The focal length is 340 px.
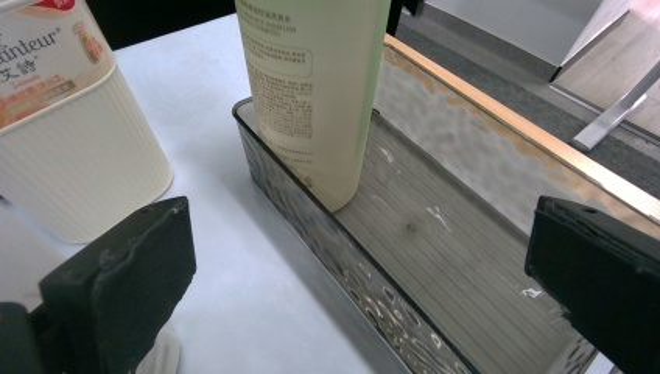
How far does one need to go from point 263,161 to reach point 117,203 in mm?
120

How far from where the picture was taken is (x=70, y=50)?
0.180 metres

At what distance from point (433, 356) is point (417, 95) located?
214mm

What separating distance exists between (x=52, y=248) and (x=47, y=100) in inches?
5.17

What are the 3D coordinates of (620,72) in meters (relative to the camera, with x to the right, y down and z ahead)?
(1.318, -0.521, 1.515)

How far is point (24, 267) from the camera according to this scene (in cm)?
24.6

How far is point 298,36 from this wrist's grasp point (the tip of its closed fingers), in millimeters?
88

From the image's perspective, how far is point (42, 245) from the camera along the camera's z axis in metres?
0.258

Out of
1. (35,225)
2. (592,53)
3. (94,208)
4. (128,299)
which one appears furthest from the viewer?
(592,53)

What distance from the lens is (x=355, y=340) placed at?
223 mm

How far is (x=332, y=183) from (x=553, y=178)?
15.6 centimetres

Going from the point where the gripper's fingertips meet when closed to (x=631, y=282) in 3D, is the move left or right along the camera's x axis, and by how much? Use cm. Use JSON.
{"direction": "right", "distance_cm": 4.7}

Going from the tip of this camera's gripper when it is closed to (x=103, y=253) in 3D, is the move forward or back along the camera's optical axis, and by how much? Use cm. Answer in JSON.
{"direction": "back", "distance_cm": 5.0}

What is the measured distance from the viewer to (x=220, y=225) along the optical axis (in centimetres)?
27.1

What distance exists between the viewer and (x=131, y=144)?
0.240m

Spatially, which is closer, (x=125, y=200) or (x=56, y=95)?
(x=56, y=95)

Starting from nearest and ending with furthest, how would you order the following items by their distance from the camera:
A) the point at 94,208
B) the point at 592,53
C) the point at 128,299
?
1. the point at 128,299
2. the point at 94,208
3. the point at 592,53

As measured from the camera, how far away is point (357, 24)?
0.151 metres

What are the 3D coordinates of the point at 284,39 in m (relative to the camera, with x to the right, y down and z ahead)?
(-0.020, -0.067, 0.153)

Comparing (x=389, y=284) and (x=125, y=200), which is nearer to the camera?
(x=389, y=284)

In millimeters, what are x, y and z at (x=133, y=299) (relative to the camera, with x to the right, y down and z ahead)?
(-37, 21, 64)

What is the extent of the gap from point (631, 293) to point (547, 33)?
5.660ft

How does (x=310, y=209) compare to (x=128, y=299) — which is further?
(x=310, y=209)

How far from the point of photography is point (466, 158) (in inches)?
11.41

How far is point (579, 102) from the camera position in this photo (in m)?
1.397

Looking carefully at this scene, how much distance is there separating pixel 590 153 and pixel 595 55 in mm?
686

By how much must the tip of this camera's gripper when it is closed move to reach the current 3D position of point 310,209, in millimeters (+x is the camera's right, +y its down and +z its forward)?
(-20, 5, 97)
